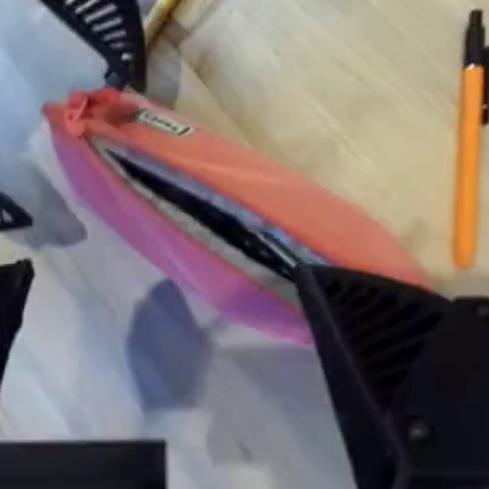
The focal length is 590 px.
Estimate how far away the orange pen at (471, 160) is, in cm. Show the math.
Real size ≈ 14.0 cm
Opposite edges: (466, 267), (480, 10)
Size in the image = √((480 − 466)² + (267 − 10)²) = 257 px
Distance from the camera = focal length × real size / size in the image = 590 × 14.0 / 257 = 32.1 cm
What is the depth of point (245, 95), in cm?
35.7
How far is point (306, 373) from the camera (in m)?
0.335
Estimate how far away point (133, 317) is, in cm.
36.6
